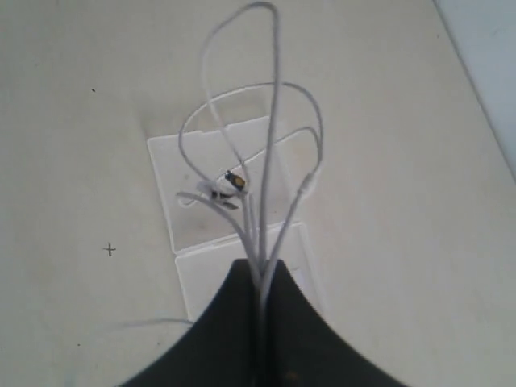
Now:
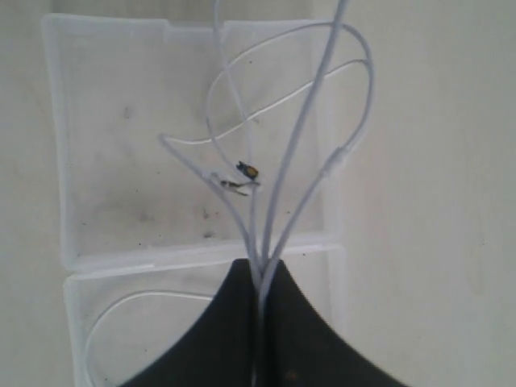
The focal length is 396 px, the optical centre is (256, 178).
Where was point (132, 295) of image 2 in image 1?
[206, 262]
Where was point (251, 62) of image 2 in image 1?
[242, 141]
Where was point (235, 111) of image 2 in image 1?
[239, 166]
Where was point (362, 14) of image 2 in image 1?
[292, 108]
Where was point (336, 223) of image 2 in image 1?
[300, 212]
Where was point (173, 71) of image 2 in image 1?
[207, 153]
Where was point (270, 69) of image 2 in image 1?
[252, 143]
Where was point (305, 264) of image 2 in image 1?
[288, 235]
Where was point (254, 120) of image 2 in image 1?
[249, 168]
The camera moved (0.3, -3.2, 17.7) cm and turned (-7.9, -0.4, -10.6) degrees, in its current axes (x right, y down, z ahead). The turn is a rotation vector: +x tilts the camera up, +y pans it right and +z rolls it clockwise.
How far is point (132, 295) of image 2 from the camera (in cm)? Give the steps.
Match in image 1: (206, 262)
Lens distortion: small
With the camera's turn undone = (206, 262) rotated by (7.9, 0.4, 10.6) degrees = (200, 196)
Parallax in y = 196 - 295 = -99 px
Pixels from centre = 196 - 178 = 18 px
Depth = (focal length * move down - pixels from centre * move ahead) / parallax = (396 * (-3.2) - 18 * 17.7) / (-99) = (-1267.2 - 318.6) / (-99) = -1585.8 / (-99) = 16.0 cm
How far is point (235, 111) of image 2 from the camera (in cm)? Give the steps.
Match in image 1: (239, 166)
Lens distortion: small
With the camera's turn undone = (239, 166) rotated by (7.9, 0.4, 10.6) degrees = (249, 108)
Parallax in x = 249 - 235 = 14 px
Pixels from centre = 249 - 256 = -7 px
Depth = (focal length * move right - pixels from centre * move ahead) / parallax = (396 * 0.3 - (-7) * 17.7) / 14 = (118.8 - (-123.9)) / 14 = 242.7 / 14 = 17.3 cm
